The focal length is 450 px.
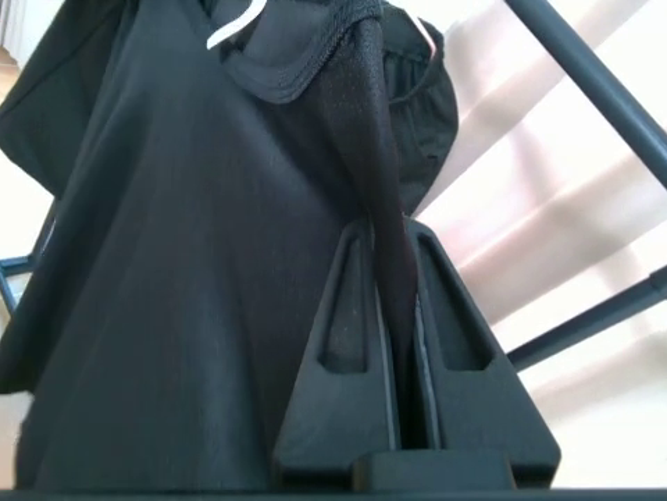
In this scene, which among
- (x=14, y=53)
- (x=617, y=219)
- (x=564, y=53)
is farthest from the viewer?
(x=14, y=53)

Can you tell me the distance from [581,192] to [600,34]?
0.574ft

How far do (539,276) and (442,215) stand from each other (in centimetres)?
16.5

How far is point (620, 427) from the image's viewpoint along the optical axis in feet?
1.844

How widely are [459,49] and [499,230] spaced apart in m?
0.246

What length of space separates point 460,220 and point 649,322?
266 mm

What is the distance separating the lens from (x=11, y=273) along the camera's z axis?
1.157 m

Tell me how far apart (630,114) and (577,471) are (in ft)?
1.660

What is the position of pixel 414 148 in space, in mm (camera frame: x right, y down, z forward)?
(104, -128, 559)

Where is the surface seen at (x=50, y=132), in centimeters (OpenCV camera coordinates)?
(-30.8, -12.8, 49.9)

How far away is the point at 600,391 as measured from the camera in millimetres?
570

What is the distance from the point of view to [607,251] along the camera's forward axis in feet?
1.635

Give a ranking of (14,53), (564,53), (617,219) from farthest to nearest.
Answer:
(14,53)
(617,219)
(564,53)

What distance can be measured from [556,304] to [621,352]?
0.349 feet

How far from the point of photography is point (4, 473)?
3.029ft

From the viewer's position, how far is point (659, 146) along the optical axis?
0.344 meters

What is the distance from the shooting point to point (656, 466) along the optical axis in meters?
0.543

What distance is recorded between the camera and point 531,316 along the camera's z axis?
57.2 centimetres

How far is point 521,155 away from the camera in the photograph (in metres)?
0.559

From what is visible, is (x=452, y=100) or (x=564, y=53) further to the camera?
(x=452, y=100)

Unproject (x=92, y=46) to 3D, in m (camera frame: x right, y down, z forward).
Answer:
(-0.223, -0.189, 0.422)

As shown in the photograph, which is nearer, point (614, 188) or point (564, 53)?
point (564, 53)

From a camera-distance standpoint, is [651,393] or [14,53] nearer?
[651,393]
